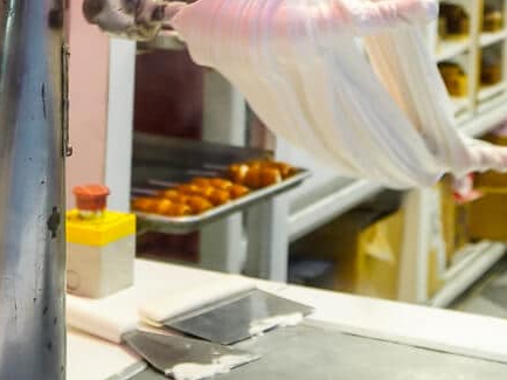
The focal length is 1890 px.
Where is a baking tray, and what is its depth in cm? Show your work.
Position in the image: (192, 166)
Edges: (132, 173), (304, 180)
Apparent size = sqrt((304 - 132)^2 + (180 - 173)^2) = 172 px
True size ≈ 33.2 cm
Depth = focal length * true size / apparent size = 1890 * 33.2 / 172 = 364.8 cm
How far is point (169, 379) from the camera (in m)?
2.262
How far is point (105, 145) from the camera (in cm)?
304.5
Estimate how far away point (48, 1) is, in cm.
197.4
